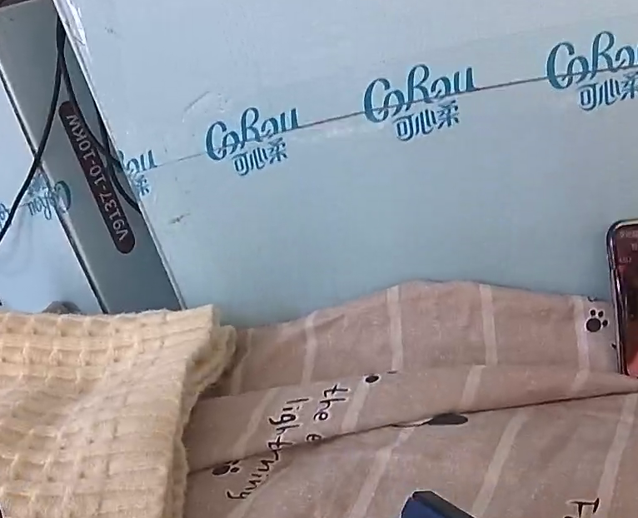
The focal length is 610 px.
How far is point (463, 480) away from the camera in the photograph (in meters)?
0.218

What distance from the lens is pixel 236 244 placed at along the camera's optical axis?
0.334 meters

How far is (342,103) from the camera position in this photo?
28.5 cm

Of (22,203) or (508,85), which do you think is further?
(22,203)

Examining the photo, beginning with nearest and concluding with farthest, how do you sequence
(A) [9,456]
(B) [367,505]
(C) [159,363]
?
1. (B) [367,505]
2. (A) [9,456]
3. (C) [159,363]

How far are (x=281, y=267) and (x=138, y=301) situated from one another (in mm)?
151

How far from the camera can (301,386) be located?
28.6 centimetres

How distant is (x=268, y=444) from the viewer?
0.266 metres

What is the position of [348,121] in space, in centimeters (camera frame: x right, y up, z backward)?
(1.5, 6.5, -28.8)

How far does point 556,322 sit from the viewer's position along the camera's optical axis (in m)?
0.283

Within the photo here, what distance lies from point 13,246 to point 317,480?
0.333 meters

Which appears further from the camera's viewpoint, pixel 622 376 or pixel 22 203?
pixel 22 203

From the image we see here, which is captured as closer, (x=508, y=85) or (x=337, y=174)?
(x=508, y=85)

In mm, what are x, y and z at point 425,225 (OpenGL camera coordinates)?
(51, 17, -297)

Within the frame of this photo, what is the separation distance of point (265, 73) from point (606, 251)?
0.180 m

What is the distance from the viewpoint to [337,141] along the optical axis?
0.293 meters

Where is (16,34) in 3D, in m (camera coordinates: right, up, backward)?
(-0.190, 0.156, -0.358)

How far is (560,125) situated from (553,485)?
0.492 ft

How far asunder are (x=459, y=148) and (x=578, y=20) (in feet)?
0.270

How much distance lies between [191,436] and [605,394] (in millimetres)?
195

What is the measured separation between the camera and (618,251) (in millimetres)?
261

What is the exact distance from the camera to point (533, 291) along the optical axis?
0.956 feet

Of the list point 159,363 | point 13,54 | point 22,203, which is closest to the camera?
point 159,363
